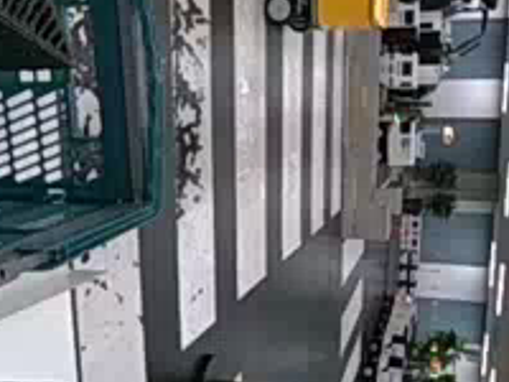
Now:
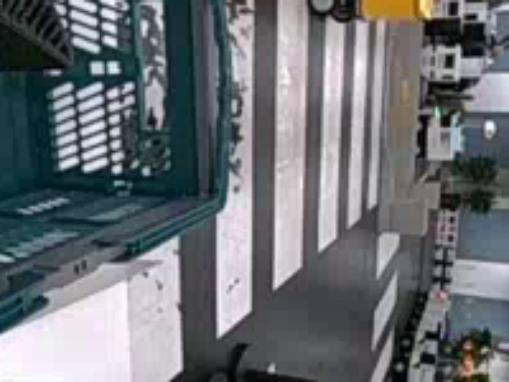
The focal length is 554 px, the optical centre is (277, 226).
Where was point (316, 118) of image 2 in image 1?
[277, 127]
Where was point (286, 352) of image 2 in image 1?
[253, 361]
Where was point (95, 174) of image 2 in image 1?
[28, 183]
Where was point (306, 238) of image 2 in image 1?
[270, 246]
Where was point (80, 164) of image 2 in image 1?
[12, 173]
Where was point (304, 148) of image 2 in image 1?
[265, 158]
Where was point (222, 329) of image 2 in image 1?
[186, 340]
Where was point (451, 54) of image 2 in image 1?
[408, 62]
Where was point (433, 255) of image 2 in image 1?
[398, 260]
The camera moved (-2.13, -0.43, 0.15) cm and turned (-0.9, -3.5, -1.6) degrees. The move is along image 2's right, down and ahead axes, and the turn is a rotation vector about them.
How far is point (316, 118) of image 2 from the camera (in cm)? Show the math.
In image 1: (277, 127)
Lens distortion: small
Corrected for the turn = (277, 127) rotated by (0.9, 3.5, 1.6) degrees = (314, 118)
Parallax in x = 314 - 316 = -2 px, too small to triangulate
Estimated depth ≈ 375.8 cm
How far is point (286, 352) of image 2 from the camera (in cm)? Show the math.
In image 1: (253, 361)
Lens distortion: small
Corrected for the turn = (253, 361) rotated by (0.9, 3.5, 1.6) degrees = (283, 351)
Parallax in x = 283 - 286 = -3 px, too small to triangulate
Estimated depth ≈ 359.4 cm
